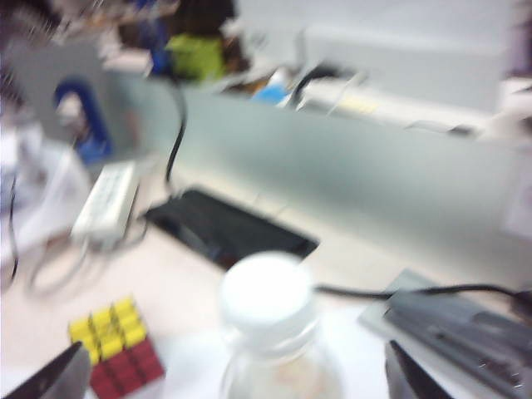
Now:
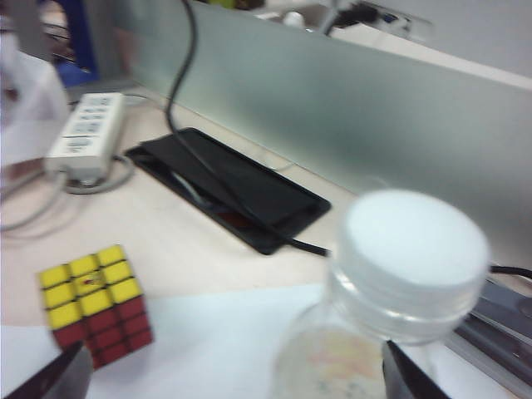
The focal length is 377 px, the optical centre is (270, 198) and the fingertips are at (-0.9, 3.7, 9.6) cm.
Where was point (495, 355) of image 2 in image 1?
[463, 364]
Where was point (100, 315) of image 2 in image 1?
[117, 357]
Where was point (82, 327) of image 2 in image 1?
[104, 369]
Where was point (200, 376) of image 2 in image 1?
out of view
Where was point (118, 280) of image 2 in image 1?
[129, 327]
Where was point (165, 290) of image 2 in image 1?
[174, 332]
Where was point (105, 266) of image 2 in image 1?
[120, 317]
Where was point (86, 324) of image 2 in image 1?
[107, 366]
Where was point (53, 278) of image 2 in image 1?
[80, 329]
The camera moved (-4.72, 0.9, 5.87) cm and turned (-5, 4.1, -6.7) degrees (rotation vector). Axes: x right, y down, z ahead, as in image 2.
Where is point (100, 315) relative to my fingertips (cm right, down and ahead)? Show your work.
Match in image 1: (117, 357)
Lens distortion: small
Corrected for the turn = (117, 357) rotated by (5, -4.1, 6.7) degrees = (74, 304)
Shift in x = 74 - 100 = -26 px
Pixels from centre = 74 - 270 = -196 px
Depth = (focal length * move right - pixels from centre * move ahead) / shift = (377 * (-4.72) - (-196) * 5.87) / (-26) = (-1779.44 - (-1150.52)) / (-26) = -628.92 / (-26) = 24.2 cm
Right of the camera = (x - centre x) * depth / focal length = (100 - 270) * 24.2 / 377 = -10.9 cm
Down from the camera = (y - centre y) * depth / focal length = (315 - 198) * 24.2 / 377 = 7.5 cm
From the fingertips = (right, down, depth) - fingertips = (-10.9, 7.5, 24.2) - (-0.9, 3.7, 9.6) = (-10.0, 3.8, 14.6) cm
Is that point where the fingertips would close? no
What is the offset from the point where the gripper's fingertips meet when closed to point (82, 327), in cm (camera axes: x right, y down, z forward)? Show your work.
Match in image 1: (104, 369)
Lens distortion: small
Corrected for the turn = (104, 369) rotated by (5, -4.1, 6.7) degrees = (60, 314)
Shift in x = 60 - 82 = -22 px
Pixels from centre = 60 - 270 = -210 px
Depth = (focal length * move right - pixels from centre * move ahead) / shift = (377 * (-4.72) - (-210) * 5.87) / (-22) = (-1779.44 - (-1232.7)) / (-22) = -546.74 / (-22) = 24.9 cm
Right of the camera = (x - centre x) * depth / focal length = (82 - 270) * 24.9 / 377 = -12.4 cm
Down from the camera = (y - centre y) * depth / focal length = (327 - 198) * 24.9 / 377 = 8.5 cm
From the fingertips = (right, down, depth) - fingertips = (-12.4, 8.5, 24.9) - (-0.9, 3.7, 9.6) = (-11.5, 4.8, 15.3) cm
Is that point where the fingertips would close? no
